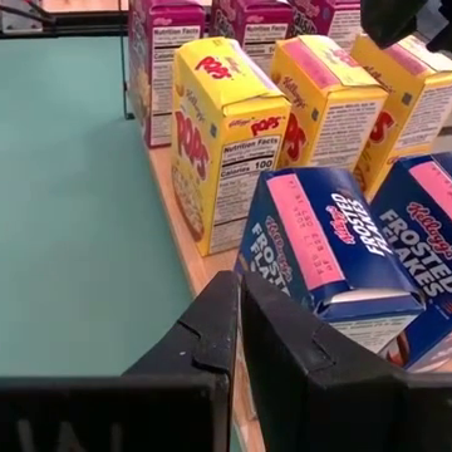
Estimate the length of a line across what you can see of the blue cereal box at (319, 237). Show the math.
Real size ≈ 7.8 cm
Endpoints: (253, 198), (417, 295)
Size in the image = √((417 - 253)² + (295 - 198)²) = 191 px
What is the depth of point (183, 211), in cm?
30.8
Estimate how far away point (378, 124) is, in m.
0.290
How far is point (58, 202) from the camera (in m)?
0.373
